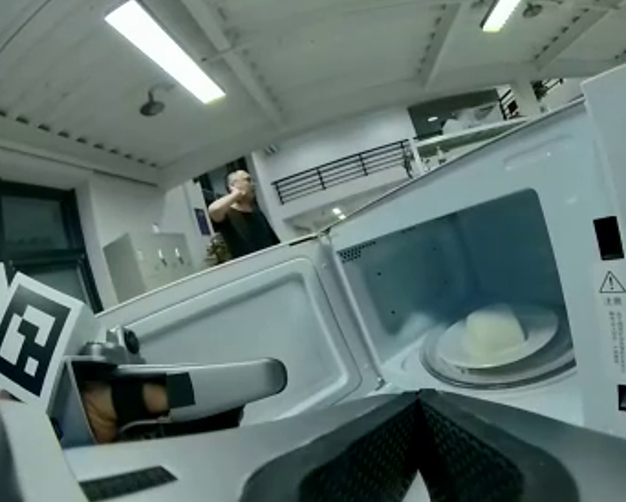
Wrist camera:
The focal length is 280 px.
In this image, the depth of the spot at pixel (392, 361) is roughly 15 in.
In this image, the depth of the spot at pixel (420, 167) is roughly 110 in.
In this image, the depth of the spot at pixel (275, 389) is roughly 7 in.
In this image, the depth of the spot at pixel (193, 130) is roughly 130 in.
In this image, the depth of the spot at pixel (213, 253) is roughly 171 in.
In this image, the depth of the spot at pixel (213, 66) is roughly 91 in.
